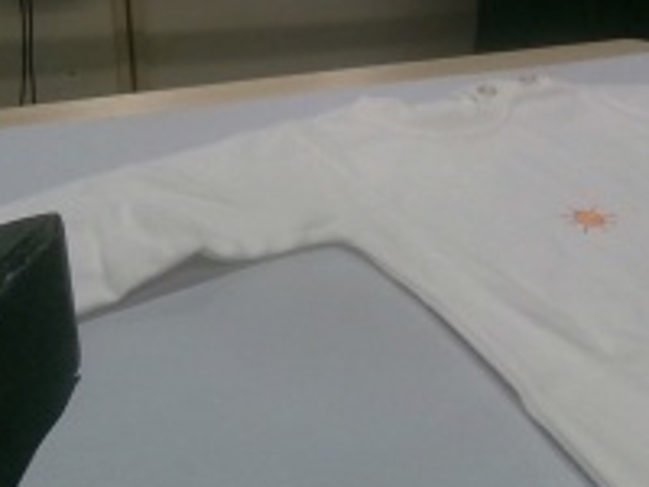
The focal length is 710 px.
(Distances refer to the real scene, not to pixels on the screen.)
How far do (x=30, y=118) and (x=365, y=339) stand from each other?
13.35 inches

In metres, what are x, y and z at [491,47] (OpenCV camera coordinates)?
(0.363, -0.426, 1.497)

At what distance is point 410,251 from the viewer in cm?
30.7

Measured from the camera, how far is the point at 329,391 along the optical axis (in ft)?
0.78

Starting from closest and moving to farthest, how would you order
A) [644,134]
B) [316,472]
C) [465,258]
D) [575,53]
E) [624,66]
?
[316,472]
[465,258]
[644,134]
[624,66]
[575,53]

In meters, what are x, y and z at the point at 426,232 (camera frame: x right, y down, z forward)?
(0.047, -0.006, 0.322)

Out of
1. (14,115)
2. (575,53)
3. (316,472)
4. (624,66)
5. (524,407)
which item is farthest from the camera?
(575,53)

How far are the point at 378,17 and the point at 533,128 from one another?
4.655 ft

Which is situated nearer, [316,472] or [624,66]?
[316,472]

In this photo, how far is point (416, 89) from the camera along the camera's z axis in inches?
19.96

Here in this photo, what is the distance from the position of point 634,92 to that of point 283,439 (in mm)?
422

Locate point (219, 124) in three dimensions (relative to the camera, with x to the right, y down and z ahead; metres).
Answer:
(-0.065, -0.074, 0.433)

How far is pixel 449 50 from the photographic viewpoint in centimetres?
192.2

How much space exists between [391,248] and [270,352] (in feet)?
0.27

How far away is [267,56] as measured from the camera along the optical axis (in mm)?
1678

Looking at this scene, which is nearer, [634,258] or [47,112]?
[634,258]

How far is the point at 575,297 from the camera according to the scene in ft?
0.93

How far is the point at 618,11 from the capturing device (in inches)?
46.44

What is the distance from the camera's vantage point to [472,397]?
23.7 centimetres

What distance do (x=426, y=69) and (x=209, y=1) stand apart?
105.5 cm

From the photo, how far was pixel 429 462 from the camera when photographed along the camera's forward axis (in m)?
0.21

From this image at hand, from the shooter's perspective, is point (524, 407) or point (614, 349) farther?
point (614, 349)

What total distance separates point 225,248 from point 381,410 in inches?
4.36
